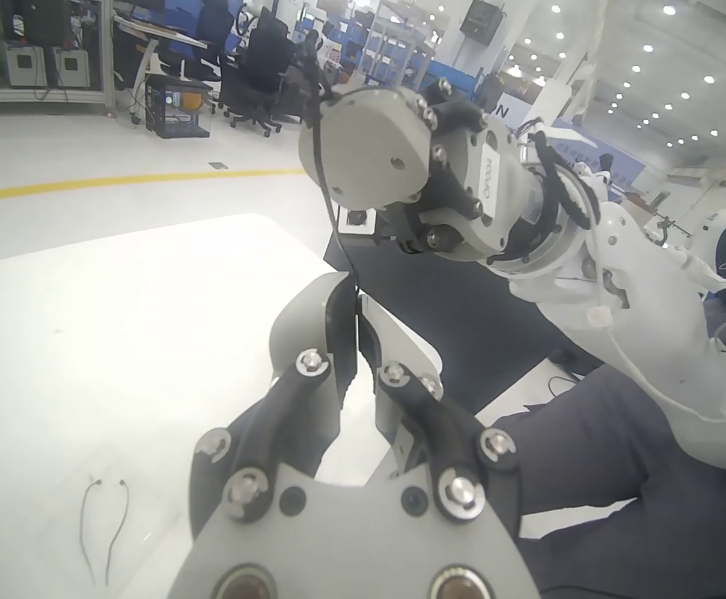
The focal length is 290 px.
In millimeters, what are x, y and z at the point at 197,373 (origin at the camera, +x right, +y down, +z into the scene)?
(-225, 100, 380)

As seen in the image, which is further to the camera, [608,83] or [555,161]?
[608,83]

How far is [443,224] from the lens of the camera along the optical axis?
14.4 centimetres

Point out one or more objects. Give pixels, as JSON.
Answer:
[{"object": "thin black zip tie", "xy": [324, 187]}]

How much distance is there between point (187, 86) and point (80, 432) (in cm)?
316.1

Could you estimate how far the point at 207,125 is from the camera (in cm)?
283.8

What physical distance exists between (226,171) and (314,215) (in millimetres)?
826

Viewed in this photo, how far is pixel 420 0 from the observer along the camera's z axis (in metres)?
5.180

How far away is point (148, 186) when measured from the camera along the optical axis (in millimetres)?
1804

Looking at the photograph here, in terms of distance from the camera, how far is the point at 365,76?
5.334 metres

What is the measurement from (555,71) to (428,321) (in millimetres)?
7267

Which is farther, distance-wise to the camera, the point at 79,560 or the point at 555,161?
the point at 79,560

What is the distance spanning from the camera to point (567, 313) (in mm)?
265

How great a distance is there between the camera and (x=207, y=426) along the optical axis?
33.7cm

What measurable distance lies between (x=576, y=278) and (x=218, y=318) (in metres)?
0.471

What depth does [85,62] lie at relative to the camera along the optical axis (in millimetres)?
1989

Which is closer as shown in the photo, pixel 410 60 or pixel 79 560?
pixel 79 560

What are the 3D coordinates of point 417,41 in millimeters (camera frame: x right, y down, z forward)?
(1028, -4810, 5168)
